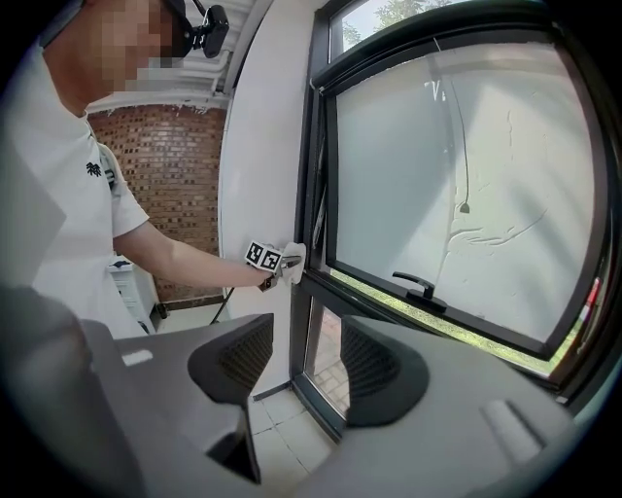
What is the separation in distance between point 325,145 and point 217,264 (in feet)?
1.790

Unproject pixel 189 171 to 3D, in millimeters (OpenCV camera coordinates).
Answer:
(-1255, -766, 1201)

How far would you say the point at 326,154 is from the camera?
1.662ft

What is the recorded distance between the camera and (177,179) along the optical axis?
115.1 centimetres

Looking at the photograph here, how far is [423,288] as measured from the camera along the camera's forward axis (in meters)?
0.329

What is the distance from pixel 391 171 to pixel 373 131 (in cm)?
15.4

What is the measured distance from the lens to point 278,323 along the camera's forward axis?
0.654 meters

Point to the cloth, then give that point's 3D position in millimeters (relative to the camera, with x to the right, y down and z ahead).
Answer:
(300, 251), at (-29, 26, 545)

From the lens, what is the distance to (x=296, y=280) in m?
0.566

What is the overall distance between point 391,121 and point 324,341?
170.5cm

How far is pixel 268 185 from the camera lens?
493 mm

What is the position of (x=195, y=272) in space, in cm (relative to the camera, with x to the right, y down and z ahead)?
(-26.5, 6.7, 29.5)

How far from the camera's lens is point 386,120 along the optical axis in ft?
1.127

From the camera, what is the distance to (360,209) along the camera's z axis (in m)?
0.501

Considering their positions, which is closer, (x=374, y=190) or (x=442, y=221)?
(x=442, y=221)

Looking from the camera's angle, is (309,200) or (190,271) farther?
(309,200)

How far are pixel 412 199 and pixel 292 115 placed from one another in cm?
53.4

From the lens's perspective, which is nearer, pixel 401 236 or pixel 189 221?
pixel 401 236
